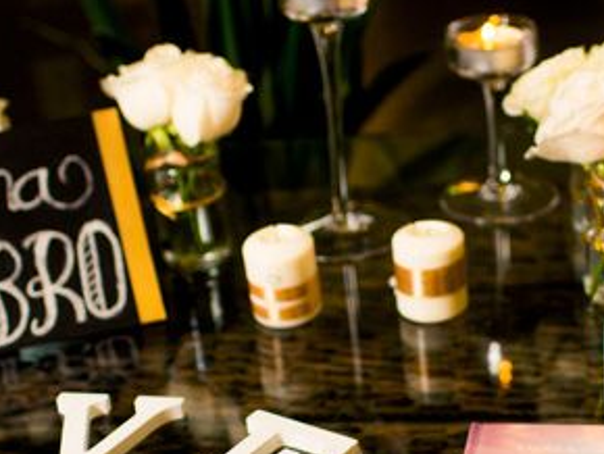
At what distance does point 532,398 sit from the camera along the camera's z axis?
1081 millimetres

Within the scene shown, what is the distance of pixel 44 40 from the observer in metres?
3.74

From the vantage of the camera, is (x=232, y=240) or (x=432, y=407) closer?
(x=432, y=407)

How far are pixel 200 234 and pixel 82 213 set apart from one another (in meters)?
0.13

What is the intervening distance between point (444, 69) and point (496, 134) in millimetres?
1945

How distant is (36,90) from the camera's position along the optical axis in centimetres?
341

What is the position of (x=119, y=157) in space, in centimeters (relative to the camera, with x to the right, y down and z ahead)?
(-16, -6, 125)

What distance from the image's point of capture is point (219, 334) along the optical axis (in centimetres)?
123

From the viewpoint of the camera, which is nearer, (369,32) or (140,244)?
(140,244)

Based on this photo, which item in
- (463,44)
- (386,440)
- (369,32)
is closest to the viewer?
(386,440)

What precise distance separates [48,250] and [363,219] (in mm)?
323

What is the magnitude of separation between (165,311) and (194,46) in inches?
34.5

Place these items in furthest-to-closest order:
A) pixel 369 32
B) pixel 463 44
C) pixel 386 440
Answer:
pixel 369 32, pixel 463 44, pixel 386 440

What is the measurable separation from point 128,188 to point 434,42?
214 centimetres

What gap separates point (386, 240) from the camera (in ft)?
4.42

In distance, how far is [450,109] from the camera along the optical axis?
3056 millimetres

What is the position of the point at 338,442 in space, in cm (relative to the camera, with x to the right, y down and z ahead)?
(3, 16, 103)

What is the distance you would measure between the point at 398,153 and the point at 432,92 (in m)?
1.65

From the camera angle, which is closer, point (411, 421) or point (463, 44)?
point (411, 421)

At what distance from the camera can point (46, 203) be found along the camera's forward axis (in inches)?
48.4

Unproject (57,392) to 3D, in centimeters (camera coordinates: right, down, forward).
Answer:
(-21, 14, 117)

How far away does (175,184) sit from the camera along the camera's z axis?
1289mm

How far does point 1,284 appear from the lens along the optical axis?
3.98 ft
